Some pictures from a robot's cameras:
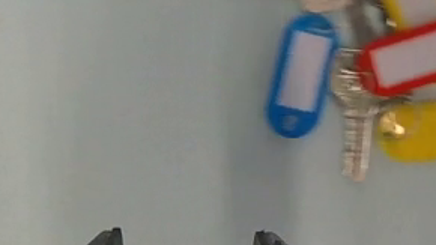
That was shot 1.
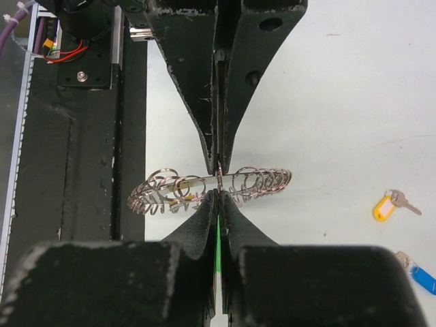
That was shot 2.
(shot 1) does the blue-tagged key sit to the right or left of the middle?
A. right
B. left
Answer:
A
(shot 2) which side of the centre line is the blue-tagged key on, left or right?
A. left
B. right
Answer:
B
